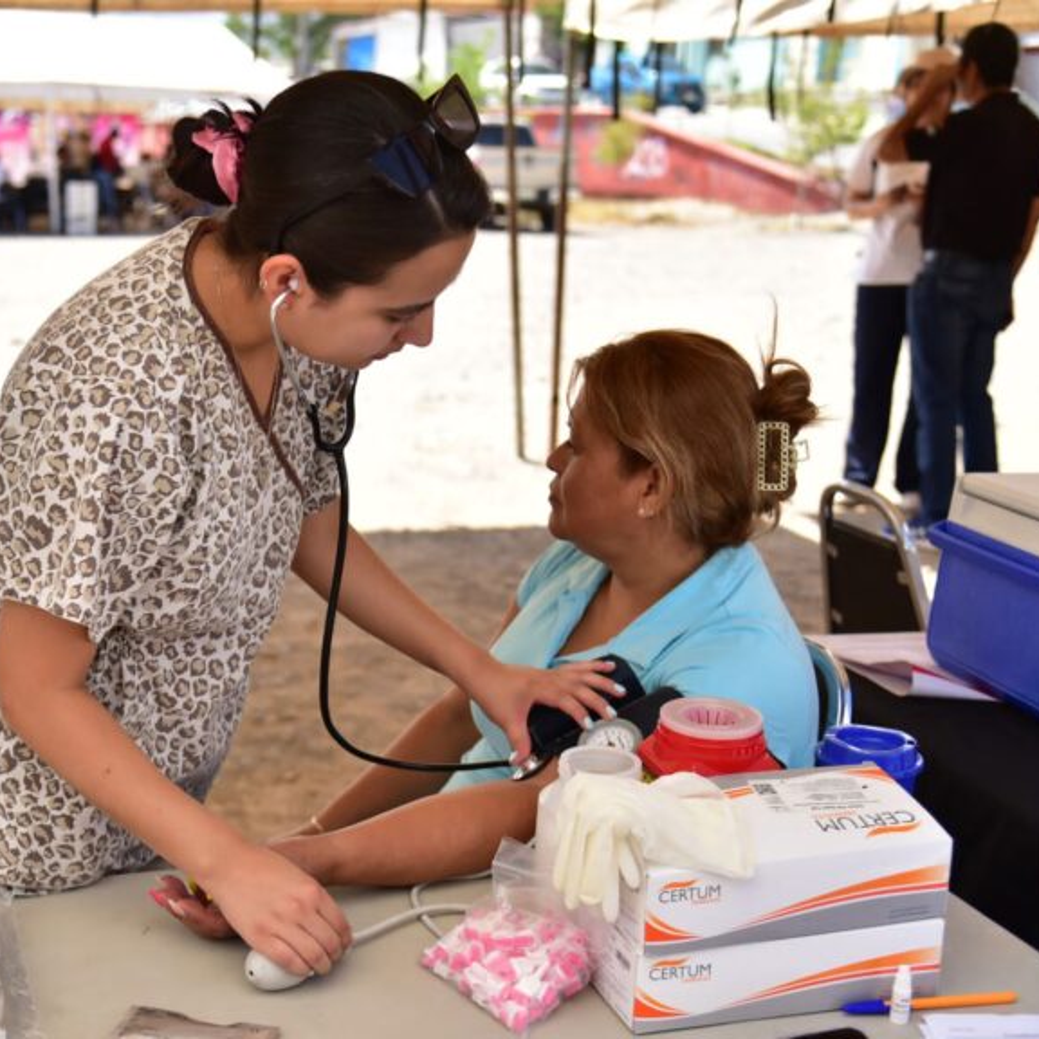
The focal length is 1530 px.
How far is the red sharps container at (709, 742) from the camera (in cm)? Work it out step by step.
Endpoints: (643, 766), (782, 764)
True size ≈ 12.3 cm
Size in pixels = sqrt((782 - 643)^2 + (766 - 764)^2) = 139 px
Depth = focal length * true size / size in pixels = 1530 * 12.3 / 139 = 135.4 cm
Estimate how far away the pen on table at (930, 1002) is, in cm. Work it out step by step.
Endpoints: (842, 1009), (1018, 998)
True size ≈ 14.9 cm
Size in pixels = sqrt((1018 - 842)^2 + (1009 - 998)^2) = 176 px
Depth = focal length * true size / size in pixels = 1530 * 14.9 / 176 = 129.5 cm
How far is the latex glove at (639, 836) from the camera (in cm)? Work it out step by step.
Endpoints: (535, 842), (755, 842)
True size ≈ 16.9 cm
Size in pixels = 755 - 535 = 220 px
Depth = focal length * true size / size in pixels = 1530 * 16.9 / 220 = 117.5 cm
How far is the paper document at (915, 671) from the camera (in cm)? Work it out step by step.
Endpoints: (812, 638), (997, 700)
True size ≈ 28.5 cm
Size in pixels = sqrt((997 - 812)^2 + (700 - 638)^2) = 195 px
Depth = focal length * true size / size in pixels = 1530 * 28.5 / 195 = 223.6 cm
